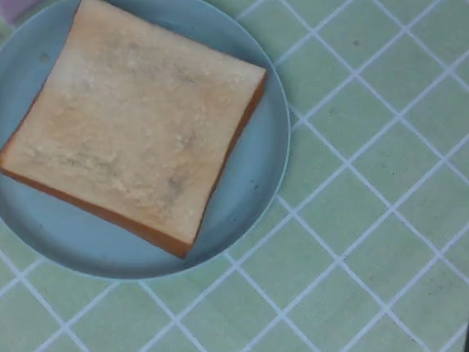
the toast @ (x=121, y=142) width estimate (inches) = 4.6
camera depth of the toast @ (x=121, y=142) (inches) = 17.0
